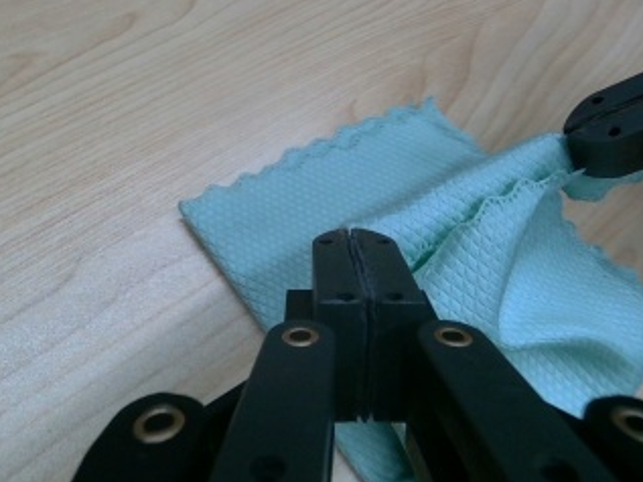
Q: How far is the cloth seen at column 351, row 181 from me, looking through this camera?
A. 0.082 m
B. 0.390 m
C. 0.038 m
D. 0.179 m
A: D.
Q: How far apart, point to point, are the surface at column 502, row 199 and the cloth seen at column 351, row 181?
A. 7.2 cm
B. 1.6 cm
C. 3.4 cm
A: A.
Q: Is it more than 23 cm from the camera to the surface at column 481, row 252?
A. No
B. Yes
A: A.
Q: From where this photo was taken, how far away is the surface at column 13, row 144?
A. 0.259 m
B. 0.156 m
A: B.
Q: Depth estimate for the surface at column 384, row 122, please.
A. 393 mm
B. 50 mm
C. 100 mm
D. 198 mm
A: D.
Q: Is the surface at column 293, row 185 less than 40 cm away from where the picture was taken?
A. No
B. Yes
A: B.
